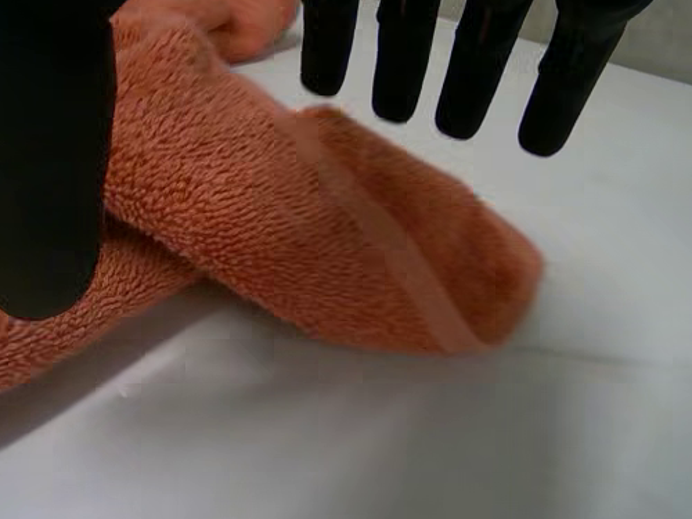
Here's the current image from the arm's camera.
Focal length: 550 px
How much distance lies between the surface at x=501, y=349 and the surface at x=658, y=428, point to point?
approximately 0.048 m
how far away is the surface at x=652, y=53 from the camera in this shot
approximately 0.577 m
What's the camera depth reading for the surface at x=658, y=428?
approximately 0.161 m
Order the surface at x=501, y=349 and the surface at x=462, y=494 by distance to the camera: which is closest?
the surface at x=462, y=494
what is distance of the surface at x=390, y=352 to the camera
approximately 0.172 m
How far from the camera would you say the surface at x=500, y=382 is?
approximately 0.167 m
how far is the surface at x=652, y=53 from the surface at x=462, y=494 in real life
approximately 0.592 m
